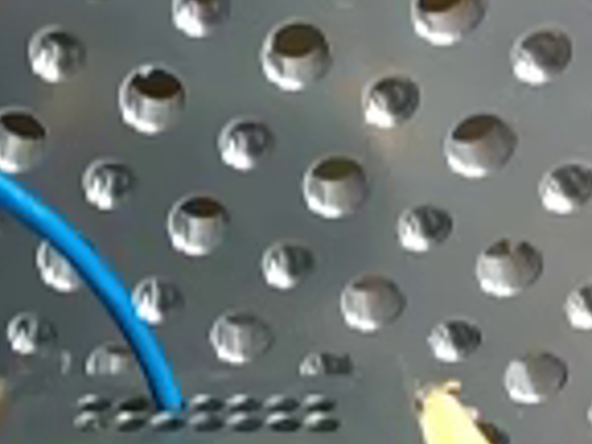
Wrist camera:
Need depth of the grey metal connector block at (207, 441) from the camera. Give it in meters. 0.114 meters
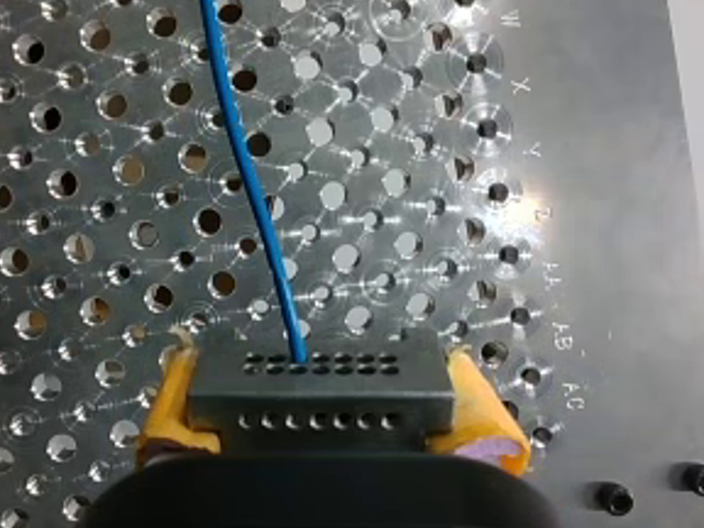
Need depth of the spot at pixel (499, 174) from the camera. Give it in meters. 0.233 meters
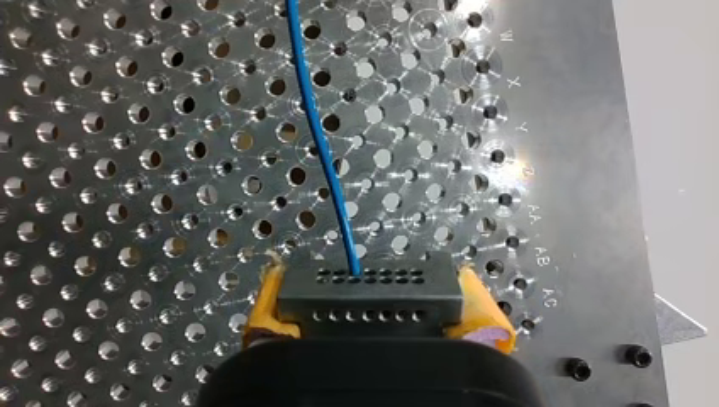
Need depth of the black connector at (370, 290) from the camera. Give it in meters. 0.110 meters
